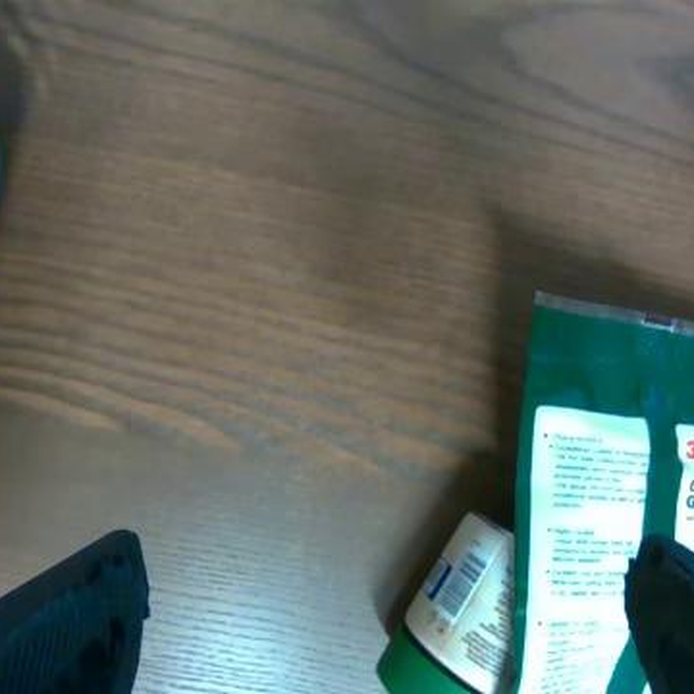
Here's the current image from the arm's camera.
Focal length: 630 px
**Say the barcode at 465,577 is blown rightward. Does it drift toward the middle or the edge of the image?**
the edge

**The barcode never gets reached by a sideways scan starting at the image centre if the scan goes which way, right or left?**
left

**Which of the barcode or the teal packet at 644,413 would a wiper moving upward from the image's bottom border reach sooner?**
the barcode

**Do you disagree or agree: the gripper isn't to the left of the teal packet at 644,413 in the wrist camera image.**
disagree

